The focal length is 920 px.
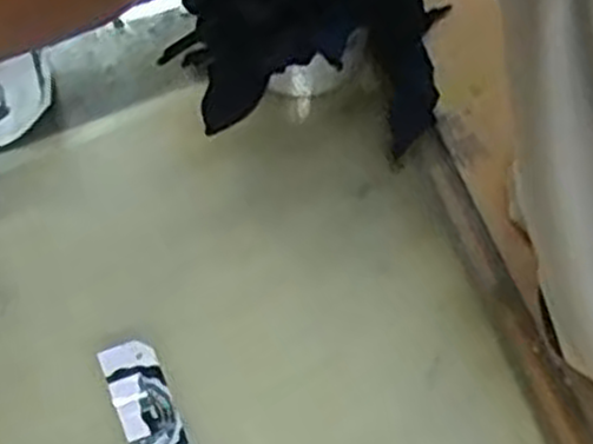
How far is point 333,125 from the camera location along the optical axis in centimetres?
61.2

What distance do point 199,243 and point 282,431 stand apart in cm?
13.3

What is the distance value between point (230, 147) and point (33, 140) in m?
0.131

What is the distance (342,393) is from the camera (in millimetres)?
568

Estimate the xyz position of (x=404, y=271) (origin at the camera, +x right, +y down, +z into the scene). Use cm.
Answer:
(6.8, 3.2, 58.8)

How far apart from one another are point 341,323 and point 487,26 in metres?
0.221

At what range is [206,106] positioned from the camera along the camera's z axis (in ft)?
1.862

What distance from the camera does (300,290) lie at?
584 mm

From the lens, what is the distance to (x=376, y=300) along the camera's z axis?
1.915ft

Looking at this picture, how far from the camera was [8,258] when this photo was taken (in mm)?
584

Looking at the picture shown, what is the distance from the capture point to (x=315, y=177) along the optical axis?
604mm

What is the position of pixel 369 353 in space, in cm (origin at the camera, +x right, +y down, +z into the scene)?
(4.5, 8.3, 57.7)

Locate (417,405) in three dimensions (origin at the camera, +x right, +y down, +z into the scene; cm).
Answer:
(7.4, 11.3, 56.6)

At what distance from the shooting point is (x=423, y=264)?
588 millimetres

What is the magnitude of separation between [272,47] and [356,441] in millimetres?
244

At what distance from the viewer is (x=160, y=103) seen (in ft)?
2.067
